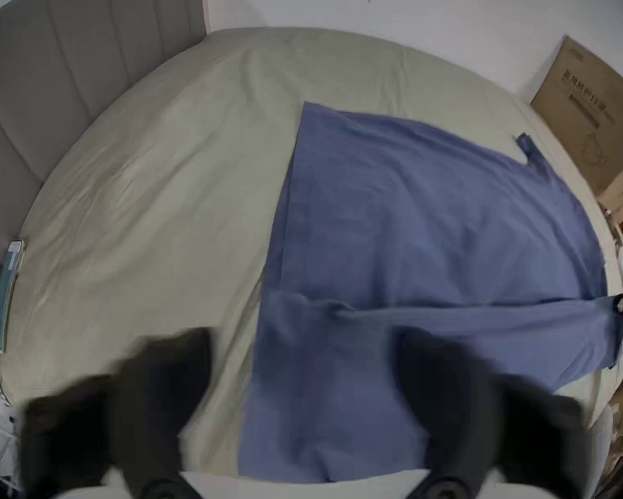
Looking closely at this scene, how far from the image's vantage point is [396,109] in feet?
0.970

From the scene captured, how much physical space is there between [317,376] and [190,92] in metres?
0.433

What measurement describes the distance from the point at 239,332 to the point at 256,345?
1.6 centimetres

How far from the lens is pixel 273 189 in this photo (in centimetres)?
20.7

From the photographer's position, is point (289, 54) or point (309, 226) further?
point (289, 54)

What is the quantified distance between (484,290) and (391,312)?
10.7 centimetres

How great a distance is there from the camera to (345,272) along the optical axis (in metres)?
0.178

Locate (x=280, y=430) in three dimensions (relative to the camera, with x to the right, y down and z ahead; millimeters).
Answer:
(-19, 121, 121)

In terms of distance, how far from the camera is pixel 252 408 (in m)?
0.128

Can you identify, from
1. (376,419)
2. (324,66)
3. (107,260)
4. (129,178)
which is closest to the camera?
(376,419)

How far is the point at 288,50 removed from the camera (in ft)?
1.304

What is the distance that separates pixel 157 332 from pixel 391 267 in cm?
19.5

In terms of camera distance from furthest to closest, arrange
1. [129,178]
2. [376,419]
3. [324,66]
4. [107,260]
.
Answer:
[324,66] → [129,178] → [107,260] → [376,419]

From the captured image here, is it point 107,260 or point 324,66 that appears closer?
point 107,260

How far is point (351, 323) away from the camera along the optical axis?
0.159 meters

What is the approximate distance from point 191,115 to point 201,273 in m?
0.241

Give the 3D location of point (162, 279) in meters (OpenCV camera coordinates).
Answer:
(-0.122, 0.027, 0.162)

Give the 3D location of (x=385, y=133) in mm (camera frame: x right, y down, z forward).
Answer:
(98, -150, 263)

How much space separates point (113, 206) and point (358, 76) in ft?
1.468

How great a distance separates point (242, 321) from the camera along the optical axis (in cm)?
15.5

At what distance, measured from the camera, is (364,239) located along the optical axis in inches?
7.56

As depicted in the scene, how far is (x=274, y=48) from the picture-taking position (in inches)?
15.68

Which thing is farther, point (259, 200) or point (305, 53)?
point (305, 53)
